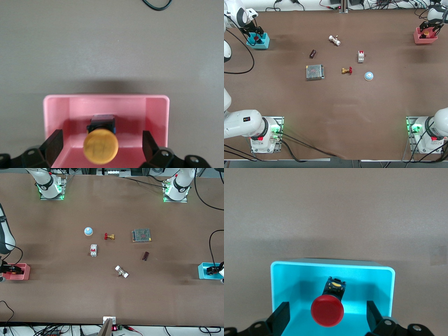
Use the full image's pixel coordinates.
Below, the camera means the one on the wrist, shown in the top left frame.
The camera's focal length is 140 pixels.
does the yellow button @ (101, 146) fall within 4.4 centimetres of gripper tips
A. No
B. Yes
B.
